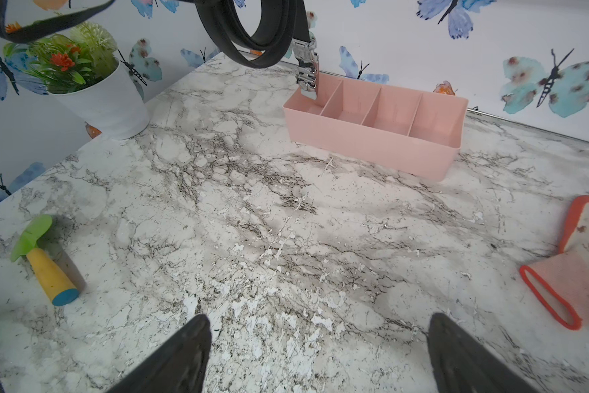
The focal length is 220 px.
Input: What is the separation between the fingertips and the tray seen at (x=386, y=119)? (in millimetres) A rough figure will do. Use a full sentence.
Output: The distance from the fingertips to the tray is 415 mm.
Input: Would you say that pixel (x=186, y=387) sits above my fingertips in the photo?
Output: No.
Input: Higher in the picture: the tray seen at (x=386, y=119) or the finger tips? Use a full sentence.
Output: The tray seen at (x=386, y=119) is higher in the picture.
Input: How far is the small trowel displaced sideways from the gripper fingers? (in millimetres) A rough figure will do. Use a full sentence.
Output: The off-center distance of the small trowel from the gripper centerline is 343 mm left.
